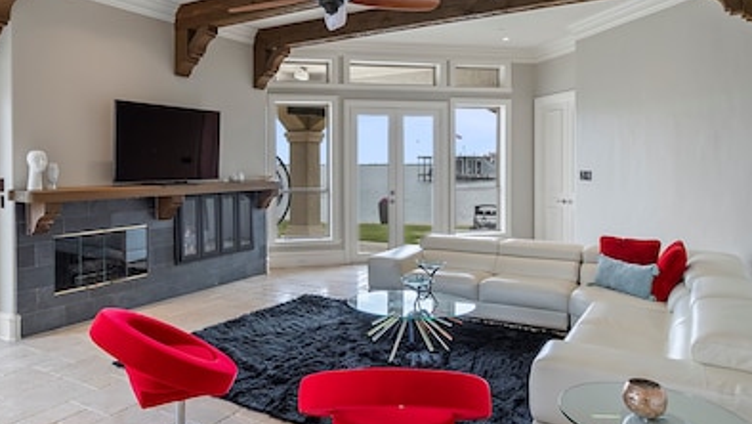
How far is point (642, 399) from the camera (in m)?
1.889
